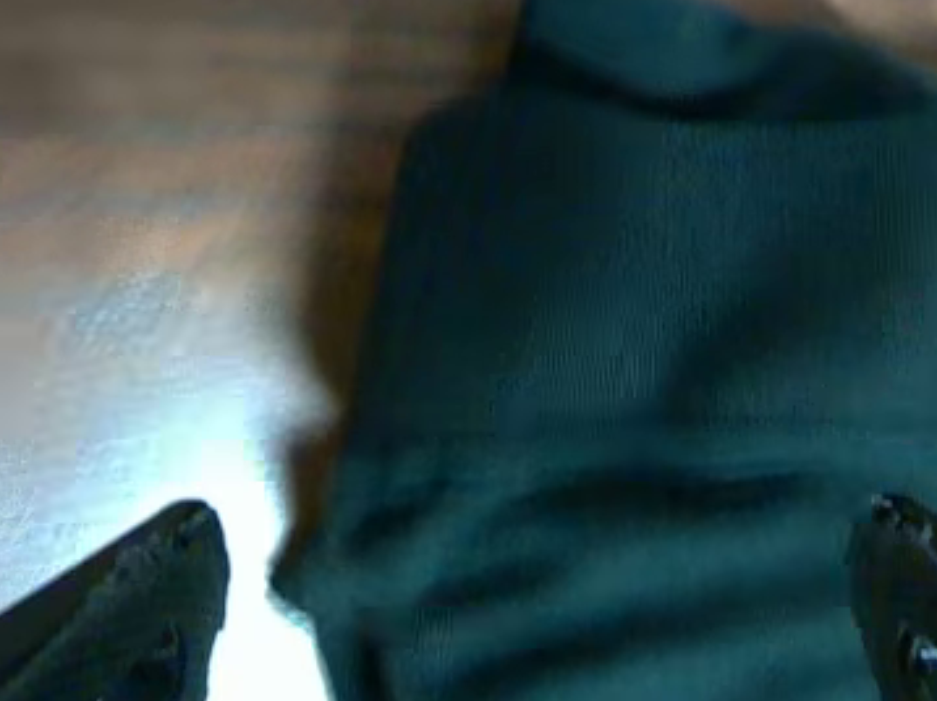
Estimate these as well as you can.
- Is the garment at pixel (765,296) less than 12 centimetres from the gripper's fingertips?
- Yes.
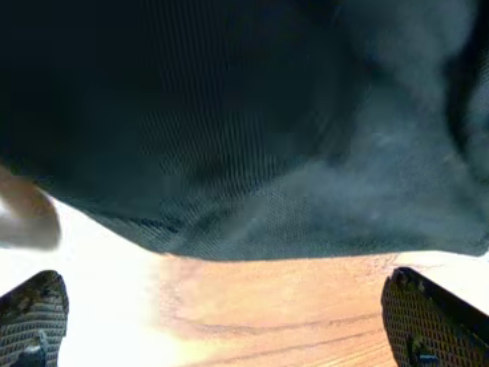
- Is the black garment at pixel (53,20) less than 4 centimetres from the gripper's fingertips?
- No.
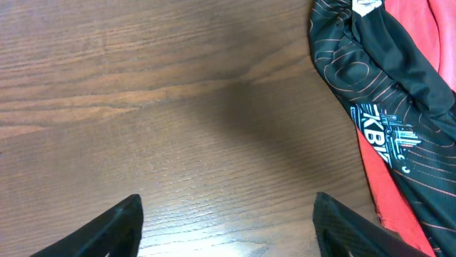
- Is the black garment at pixel (393,93) less than 20 centimetres from the gripper's fingertips?
- No.
